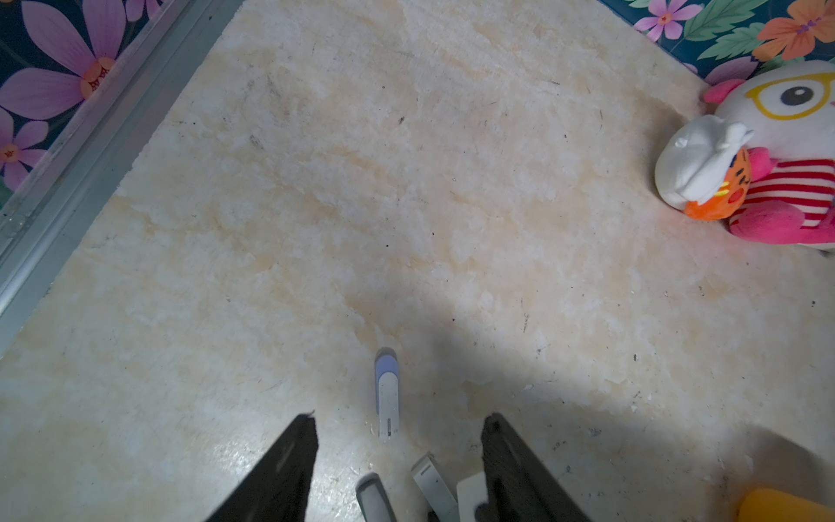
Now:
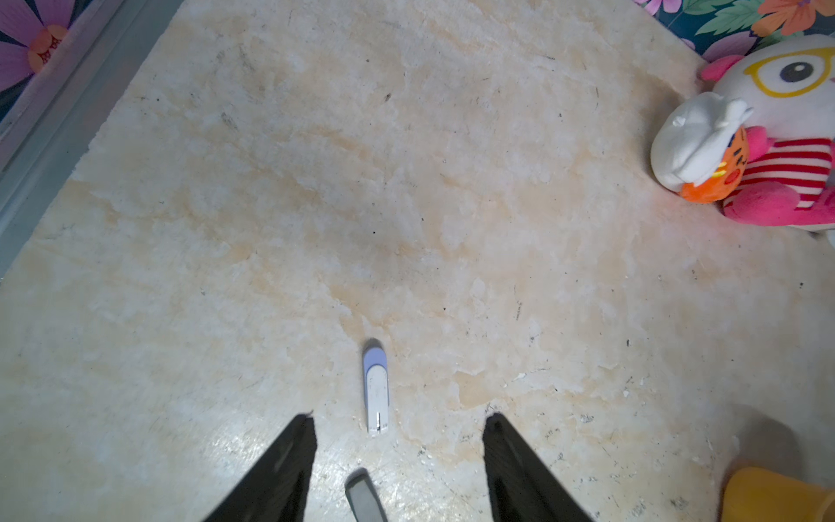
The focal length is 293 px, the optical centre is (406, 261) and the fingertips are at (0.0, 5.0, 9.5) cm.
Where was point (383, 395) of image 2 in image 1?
[394, 402]
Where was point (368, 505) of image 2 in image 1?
[378, 509]
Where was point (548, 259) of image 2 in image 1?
[554, 273]
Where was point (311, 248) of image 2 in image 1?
[328, 260]
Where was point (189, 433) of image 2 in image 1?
[212, 431]
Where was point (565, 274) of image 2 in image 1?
[571, 288]
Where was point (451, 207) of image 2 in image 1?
[460, 222]
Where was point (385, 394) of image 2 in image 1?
[396, 401]
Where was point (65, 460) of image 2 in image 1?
[98, 453]
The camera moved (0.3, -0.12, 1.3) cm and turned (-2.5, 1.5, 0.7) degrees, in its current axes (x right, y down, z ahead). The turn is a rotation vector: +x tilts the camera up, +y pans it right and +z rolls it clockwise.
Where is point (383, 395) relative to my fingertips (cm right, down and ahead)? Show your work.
Match in image 1: (394, 402)
Lens distortion: small
Without the rotation = (394, 402) rotated by (2.5, -1.5, -0.7) degrees = (388, 387)
Disparity in y = 387 − 395 = -8 px, too small to triangulate
Depth by eye ≈ 22.1 cm
Right of the camera ≈ -1.8 cm
Down from the camera ≈ 9.5 cm
Offset = (right, down, depth) − fingertips = (-1.8, 9.5, 22.1) − (0.0, 5.0, 9.5) = (-1.8, 4.5, 12.6) cm
Would the fingertips close on that exact spot? no
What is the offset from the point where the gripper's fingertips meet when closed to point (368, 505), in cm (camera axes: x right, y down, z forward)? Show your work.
Match in image 1: (378, 509)
Lens distortion: small
Without the rotation = (378, 509) rotated by (2.5, -1.5, -0.7) degrees = (374, 489)
Disparity in y = 489 − 505 = -16 px
Pixels from centre = 489 − 261 = 228 px
Depth = (focal length × move down − pixels from centre × move ahead) / disparity = (293 × (-0.12) − 228 × 1.3) / (-16) = (-35.16 − 296.4) / (-16) = -331.56 / (-16) = 20.7 cm
Right of the camera ≈ -2.7 cm
Down from the camera ≈ 16.2 cm
Offset = (right, down, depth) − fingertips = (-2.7, 16.2, 20.7) − (0.0, 5.0, 9.5) = (-2.7, 11.2, 11.2) cm
Would the fingertips close on that exact spot? no
